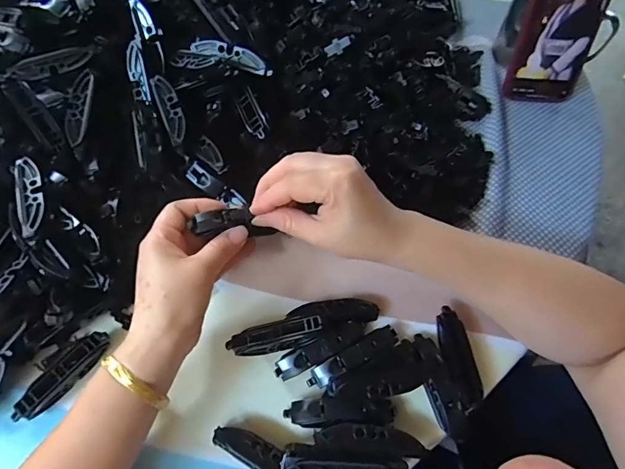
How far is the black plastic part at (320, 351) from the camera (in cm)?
35.0
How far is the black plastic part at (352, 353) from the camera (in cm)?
34.8
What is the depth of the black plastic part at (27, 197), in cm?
33.4
